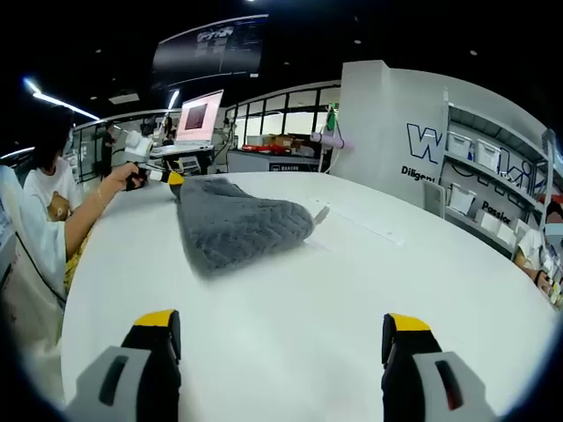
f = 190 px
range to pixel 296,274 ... 0.234 m
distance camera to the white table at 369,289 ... 0.215 m
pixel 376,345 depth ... 0.137 m
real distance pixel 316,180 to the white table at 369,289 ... 0.725 m
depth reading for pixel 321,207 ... 0.500 m
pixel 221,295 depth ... 0.184 m
